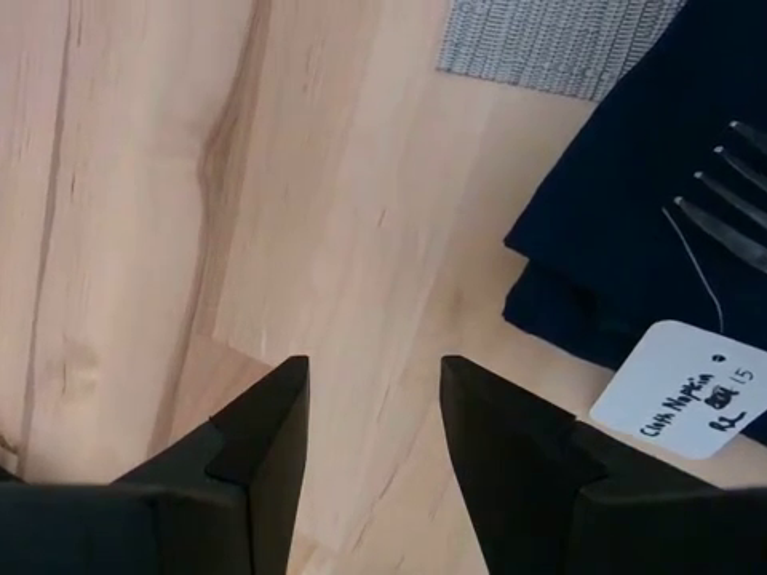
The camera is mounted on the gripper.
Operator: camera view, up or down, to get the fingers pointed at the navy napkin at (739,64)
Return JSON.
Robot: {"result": "up"}
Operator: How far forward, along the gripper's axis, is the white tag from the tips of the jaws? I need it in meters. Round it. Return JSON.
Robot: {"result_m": 0.03}
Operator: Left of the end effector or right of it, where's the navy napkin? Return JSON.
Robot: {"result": "right"}
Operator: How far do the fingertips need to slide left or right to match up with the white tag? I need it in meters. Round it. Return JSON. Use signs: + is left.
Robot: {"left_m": -0.09}
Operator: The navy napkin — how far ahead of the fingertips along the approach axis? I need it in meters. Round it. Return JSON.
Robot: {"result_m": 0.04}
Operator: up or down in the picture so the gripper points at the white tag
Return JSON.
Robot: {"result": "down"}
